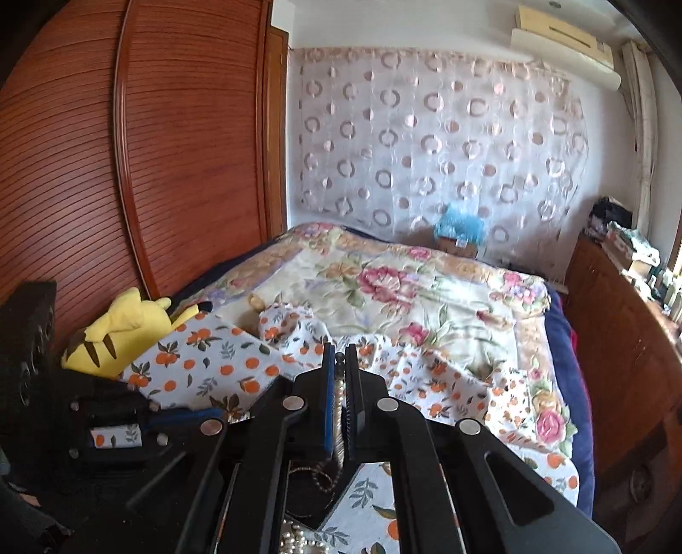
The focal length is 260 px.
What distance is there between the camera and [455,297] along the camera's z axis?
1.014 m

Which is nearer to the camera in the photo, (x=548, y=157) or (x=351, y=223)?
(x=548, y=157)

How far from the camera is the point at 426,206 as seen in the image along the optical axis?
184.8 cm

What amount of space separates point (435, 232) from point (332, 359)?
1889mm

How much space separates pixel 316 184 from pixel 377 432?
225.2 centimetres

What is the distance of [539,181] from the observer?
1.331m

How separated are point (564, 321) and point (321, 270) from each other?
1.159m

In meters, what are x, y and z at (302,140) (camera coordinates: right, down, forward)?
(-0.309, -1.230, 1.954)

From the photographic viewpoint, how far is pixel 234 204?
1101 mm

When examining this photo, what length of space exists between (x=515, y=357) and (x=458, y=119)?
158.3 cm

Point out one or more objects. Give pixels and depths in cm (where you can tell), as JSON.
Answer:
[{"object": "beaded necklace", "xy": [339, 409]}, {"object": "orange-print cloth", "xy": [222, 366], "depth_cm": 35.3}]

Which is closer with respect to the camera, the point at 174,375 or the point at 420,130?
the point at 174,375

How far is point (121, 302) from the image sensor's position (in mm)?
518

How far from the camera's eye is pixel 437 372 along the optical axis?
0.655 metres

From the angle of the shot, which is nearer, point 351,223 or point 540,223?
point 540,223

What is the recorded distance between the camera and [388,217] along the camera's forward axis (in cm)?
201.3

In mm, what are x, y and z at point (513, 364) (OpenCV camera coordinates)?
(564, 250, 689)

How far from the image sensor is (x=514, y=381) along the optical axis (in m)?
0.621
